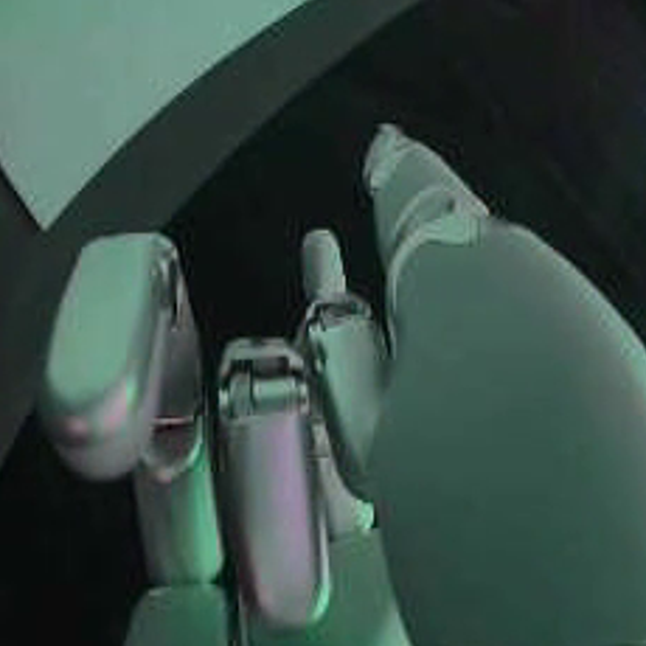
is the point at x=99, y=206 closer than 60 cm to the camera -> yes
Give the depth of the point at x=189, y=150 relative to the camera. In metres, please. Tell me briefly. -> The point at x=189, y=150 sits 0.291 m from the camera.
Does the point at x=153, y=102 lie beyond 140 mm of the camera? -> yes
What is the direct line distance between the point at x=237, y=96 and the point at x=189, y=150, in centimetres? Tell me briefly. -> The distance of the point at x=237, y=96 from the point at x=189, y=150 is about 5.4 cm.
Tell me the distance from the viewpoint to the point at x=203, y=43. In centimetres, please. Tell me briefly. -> The point at x=203, y=43 has a depth from the camera of 21.6 cm.
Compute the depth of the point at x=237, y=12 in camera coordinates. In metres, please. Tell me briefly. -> From the lens, the point at x=237, y=12 is about 0.220 m away.
